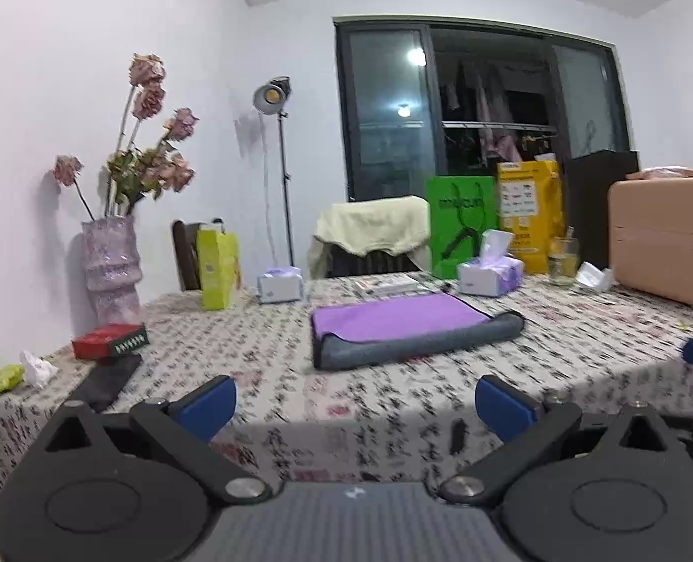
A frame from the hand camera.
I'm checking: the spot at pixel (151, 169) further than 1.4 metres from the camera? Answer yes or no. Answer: no
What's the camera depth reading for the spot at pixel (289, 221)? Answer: 2.19 metres
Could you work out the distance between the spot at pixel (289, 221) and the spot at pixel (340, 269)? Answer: 0.58 metres
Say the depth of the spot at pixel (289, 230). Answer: 2.19 metres
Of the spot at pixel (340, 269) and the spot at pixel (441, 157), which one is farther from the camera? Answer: the spot at pixel (441, 157)
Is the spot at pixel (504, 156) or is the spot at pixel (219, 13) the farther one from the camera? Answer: the spot at pixel (504, 156)
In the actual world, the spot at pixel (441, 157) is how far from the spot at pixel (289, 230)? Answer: 1.14 metres
